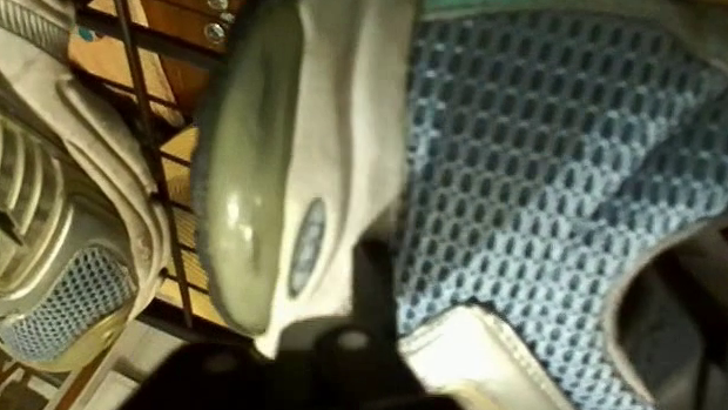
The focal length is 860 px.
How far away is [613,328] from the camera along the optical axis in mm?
149

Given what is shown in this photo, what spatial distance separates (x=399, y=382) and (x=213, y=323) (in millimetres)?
325

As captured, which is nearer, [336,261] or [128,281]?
[336,261]

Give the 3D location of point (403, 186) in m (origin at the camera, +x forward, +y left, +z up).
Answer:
(0.143, -0.006, 0.003)

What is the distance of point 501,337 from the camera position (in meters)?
0.15

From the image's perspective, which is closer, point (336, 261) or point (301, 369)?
point (301, 369)

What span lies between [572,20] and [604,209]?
3.0cm

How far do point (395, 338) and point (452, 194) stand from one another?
0.03m

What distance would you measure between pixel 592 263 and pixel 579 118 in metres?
0.03

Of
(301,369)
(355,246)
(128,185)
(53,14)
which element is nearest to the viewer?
(301,369)

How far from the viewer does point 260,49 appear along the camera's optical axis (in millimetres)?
139

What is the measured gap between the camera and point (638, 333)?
156mm

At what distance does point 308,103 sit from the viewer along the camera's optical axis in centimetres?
14.0

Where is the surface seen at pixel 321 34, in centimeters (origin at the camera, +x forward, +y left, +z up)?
(13.8, 0.7, 2.7)

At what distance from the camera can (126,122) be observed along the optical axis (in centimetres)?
31.1

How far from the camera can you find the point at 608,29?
0.437ft

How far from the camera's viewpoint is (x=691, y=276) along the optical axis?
149mm

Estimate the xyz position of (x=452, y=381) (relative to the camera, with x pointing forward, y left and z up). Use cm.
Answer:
(16.1, -1.7, -3.3)

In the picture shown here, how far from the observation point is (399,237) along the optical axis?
0.15m

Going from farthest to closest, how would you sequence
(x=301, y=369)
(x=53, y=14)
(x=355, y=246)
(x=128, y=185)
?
(x=128, y=185)
(x=53, y=14)
(x=355, y=246)
(x=301, y=369)

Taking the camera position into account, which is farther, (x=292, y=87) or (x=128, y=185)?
(x=128, y=185)

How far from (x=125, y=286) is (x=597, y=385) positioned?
0.750 ft

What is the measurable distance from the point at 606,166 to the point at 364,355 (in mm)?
49
